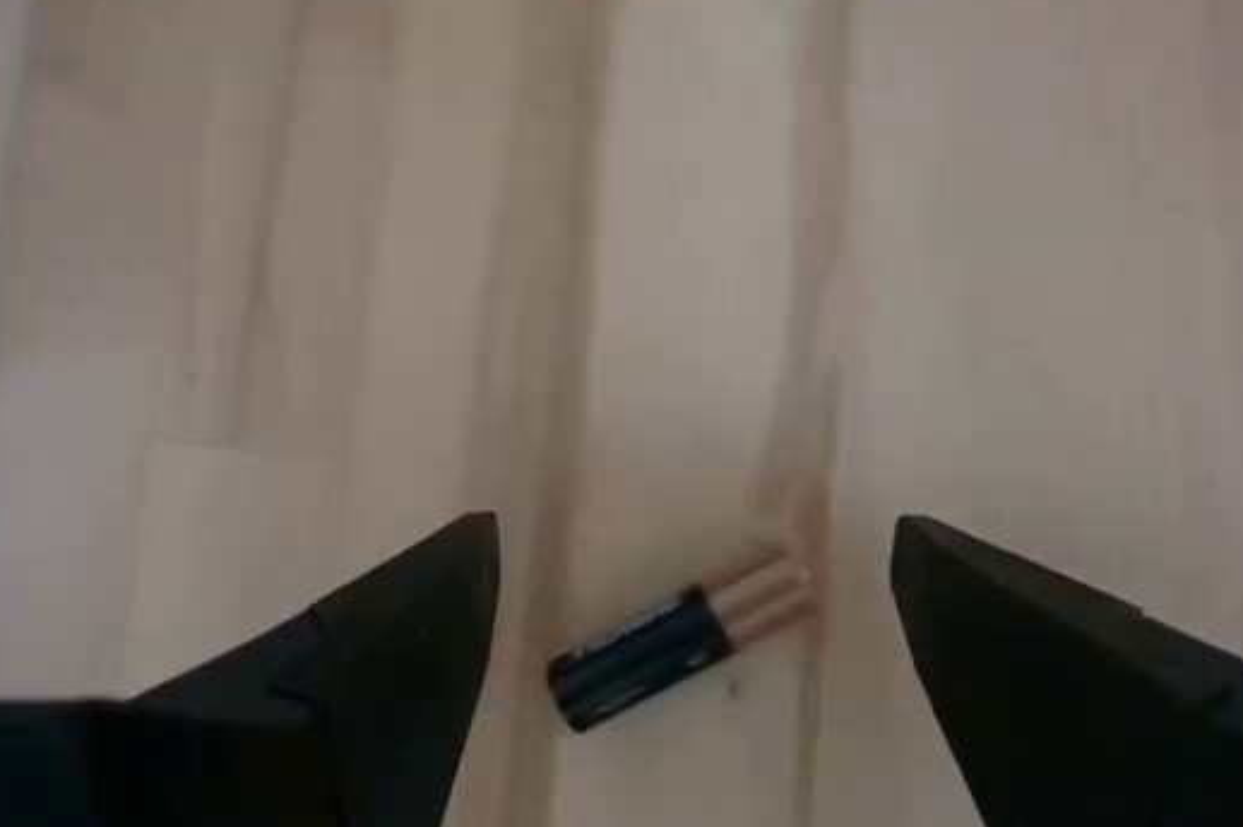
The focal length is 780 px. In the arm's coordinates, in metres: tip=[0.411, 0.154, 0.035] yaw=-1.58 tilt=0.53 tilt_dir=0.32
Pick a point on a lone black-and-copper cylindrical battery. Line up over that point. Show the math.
Lone black-and-copper cylindrical battery: at (681, 643)
Where the gripper would land: (725, 532)
Error right in the image ≈ -0.007 m
Error up in the image ≈ -0.018 m
Image right, in the arm's axes = (cos(yaw), sin(yaw)) = (cos(-1.58), sin(-1.58)) = (-0.009, -1.000)
Image up, in the arm's axes = (-sin(yaw), cos(yaw)) = (1.000, -0.009)
Move = error right × image right + error up × image up = -0.007 × (-0.009, -1.000) + (-0.018) × (1.000, -0.009) = (-0.018, 0.007) m
Goal = tip + move = (0.411, 0.154) + (-0.018, 0.007) = (0.393, 0.161) m
Length of the move = √((-0.018)² + 0.007²) = 0.019 m
Lined up before moving (within 0.02 m)? 0.019 < 0.02, so yes
